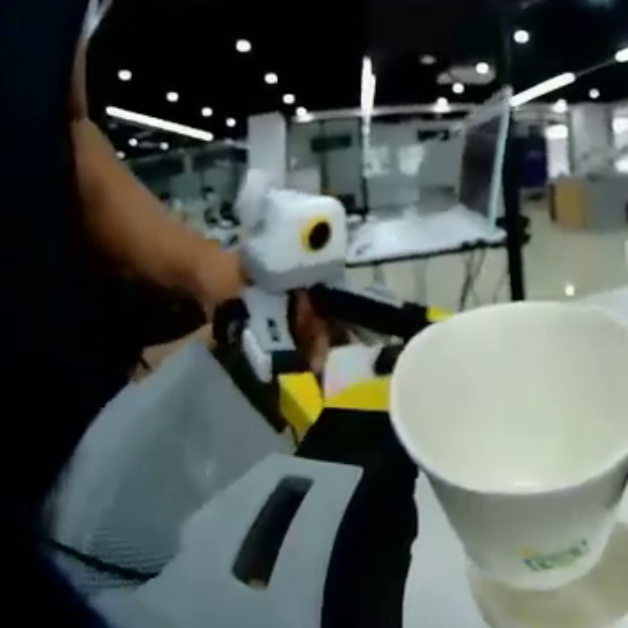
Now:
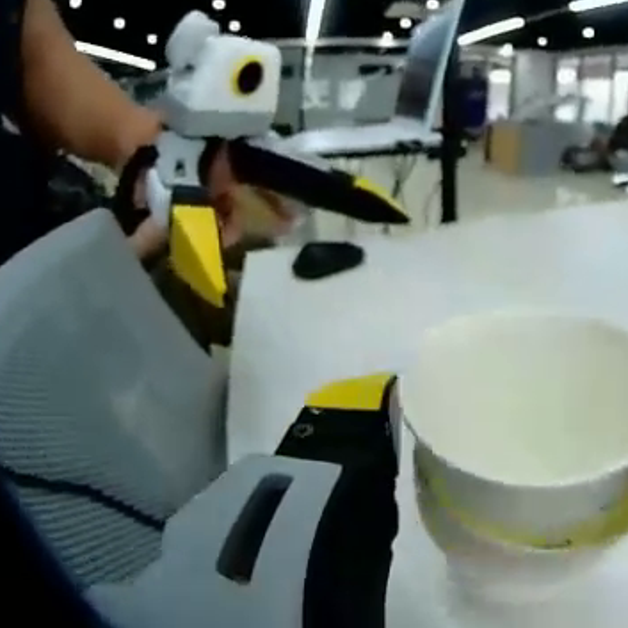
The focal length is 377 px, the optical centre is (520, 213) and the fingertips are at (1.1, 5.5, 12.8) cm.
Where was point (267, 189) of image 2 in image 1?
[347, 322]
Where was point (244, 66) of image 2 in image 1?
[313, 227]
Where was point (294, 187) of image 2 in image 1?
[372, 321]
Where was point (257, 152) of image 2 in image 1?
[334, 292]
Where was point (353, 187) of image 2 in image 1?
[427, 319]
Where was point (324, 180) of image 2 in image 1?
[399, 313]
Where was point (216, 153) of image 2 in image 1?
[298, 301]
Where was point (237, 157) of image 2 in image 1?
[317, 299]
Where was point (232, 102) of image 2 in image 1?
[306, 257]
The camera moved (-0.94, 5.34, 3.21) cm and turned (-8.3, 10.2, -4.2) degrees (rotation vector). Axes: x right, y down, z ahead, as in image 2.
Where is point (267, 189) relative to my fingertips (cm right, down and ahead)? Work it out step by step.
In image 1: (347, 322)
Lens distortion: too large to triangulate
Depth by eye ≈ 21.4 cm
Right of the camera ≈ -17.2 cm
Down from the camera ≈ -1.6 cm
Offset = (right, down, depth) - fingertips = (-17.2, -1.6, 21.4) - (1.1, 5.5, 12.8) = (-18.3, -7.1, 8.6) cm
Would the fingertips close on that exact spot? no
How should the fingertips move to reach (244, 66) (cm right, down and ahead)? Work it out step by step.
In image 1: (313, 227)
Lens distortion: too large to triangulate
Depth by eye ≈ 16.7 cm
Right of the camera ≈ -16.5 cm
Down from the camera ≈ -8.7 cm
Offset = (right, down, depth) - fingertips = (-16.5, -8.7, 16.7) - (1.1, 5.5, 12.8) = (-17.6, -14.2, 3.9) cm
Would the fingertips close on that exact spot? no
